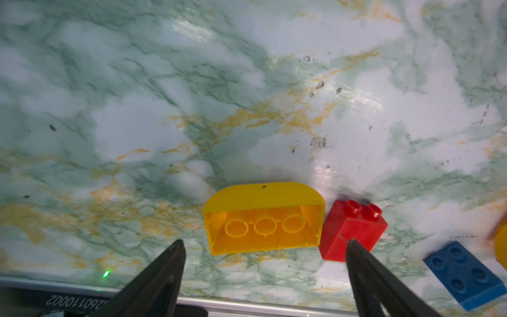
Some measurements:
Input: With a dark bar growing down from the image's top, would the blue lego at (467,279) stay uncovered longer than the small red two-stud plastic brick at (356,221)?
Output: yes
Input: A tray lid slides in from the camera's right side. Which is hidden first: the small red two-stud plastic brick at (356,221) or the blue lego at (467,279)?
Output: the blue lego
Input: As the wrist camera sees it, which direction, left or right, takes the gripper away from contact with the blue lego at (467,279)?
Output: left
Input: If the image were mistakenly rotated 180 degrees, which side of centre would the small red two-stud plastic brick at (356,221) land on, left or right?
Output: left
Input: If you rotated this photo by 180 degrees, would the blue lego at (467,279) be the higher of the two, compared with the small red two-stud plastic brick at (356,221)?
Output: yes
